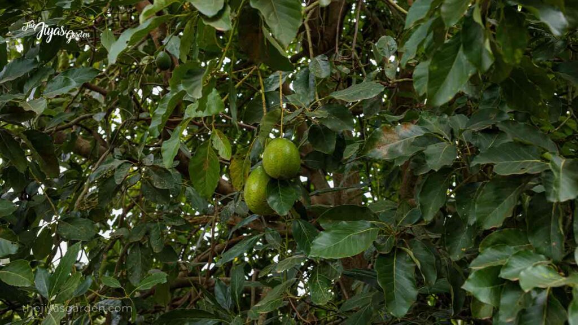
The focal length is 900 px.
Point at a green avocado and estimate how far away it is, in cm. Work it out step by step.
Location: (257, 192)
Opposite edges: (255, 168), (259, 214)
Apparent span = √((259 - 255)² + (214 - 168)²) = 46 px
Actual span ≈ 10.0 cm
Depth = focal length × actual span / apparent span = 900 × 10.0 / 46 = 195.7 cm
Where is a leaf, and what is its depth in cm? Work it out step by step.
Location: (512, 159)
Opposite edges: (475, 157), (547, 165)
Apparent span = √((547 - 475)² + (165 - 157)²) = 72 px
Actual span ≈ 14.1 cm
Depth = focal length × actual span / apparent span = 900 × 14.1 / 72 = 176.2 cm
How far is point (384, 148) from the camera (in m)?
2.011
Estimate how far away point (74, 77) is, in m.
2.439
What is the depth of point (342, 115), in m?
2.160
